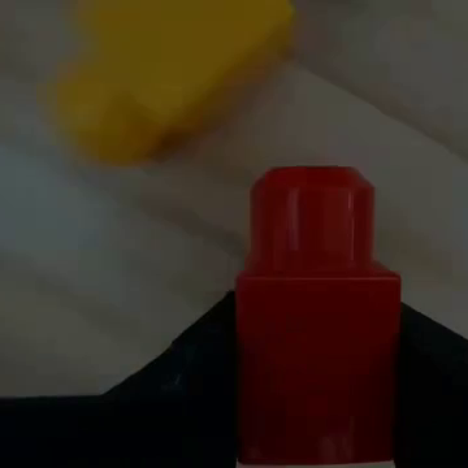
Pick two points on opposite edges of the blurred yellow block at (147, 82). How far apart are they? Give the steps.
Physical size ≈ 5.1 cm
Opposite edges: (57, 82), (255, 82)
Size in pixels = 255 - 57 = 198 px
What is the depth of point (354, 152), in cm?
12.4
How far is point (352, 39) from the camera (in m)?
0.118
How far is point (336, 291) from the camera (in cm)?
7.8
